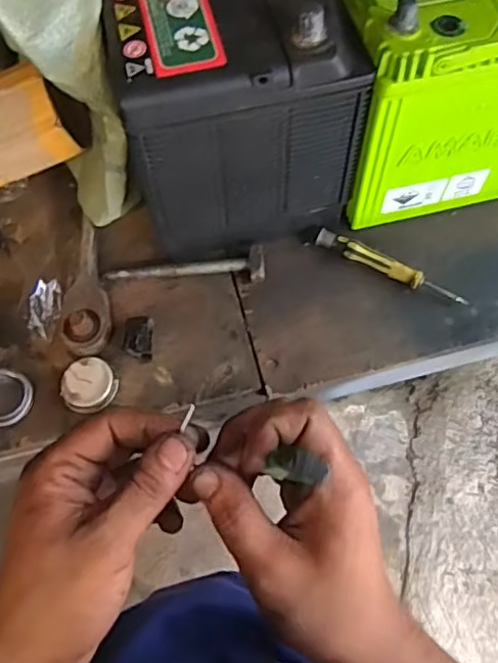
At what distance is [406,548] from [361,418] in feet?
0.986

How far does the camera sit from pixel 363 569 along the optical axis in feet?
0.962

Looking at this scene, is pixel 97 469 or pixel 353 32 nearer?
pixel 97 469

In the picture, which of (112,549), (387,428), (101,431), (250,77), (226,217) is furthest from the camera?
(387,428)

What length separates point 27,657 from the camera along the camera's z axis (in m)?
0.265

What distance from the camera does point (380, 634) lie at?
301 millimetres

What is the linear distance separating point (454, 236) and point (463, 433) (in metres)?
0.977

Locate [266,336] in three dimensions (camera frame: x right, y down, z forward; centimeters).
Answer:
(1.5, 0.3, 51.1)

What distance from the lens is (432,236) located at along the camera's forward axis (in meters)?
0.547

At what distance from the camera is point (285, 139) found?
42.1cm

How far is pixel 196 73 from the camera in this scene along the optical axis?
366 mm

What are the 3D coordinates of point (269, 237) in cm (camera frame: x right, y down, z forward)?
(1.9, -8.7, 54.5)

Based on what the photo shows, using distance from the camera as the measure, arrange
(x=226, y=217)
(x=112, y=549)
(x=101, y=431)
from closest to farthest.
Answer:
(x=112, y=549) → (x=101, y=431) → (x=226, y=217)

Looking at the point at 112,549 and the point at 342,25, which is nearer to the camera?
the point at 112,549

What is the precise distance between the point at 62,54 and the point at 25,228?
19.4 cm

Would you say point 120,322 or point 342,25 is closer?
point 342,25

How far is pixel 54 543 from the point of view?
0.276 m

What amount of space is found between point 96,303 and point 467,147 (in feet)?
1.088

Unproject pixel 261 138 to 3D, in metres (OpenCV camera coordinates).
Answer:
(0.009, -0.138, 0.416)

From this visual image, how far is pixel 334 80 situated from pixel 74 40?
18.0cm

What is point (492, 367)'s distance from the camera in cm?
143.7

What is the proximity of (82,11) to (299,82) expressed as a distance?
0.513 ft

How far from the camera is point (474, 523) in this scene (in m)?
1.336
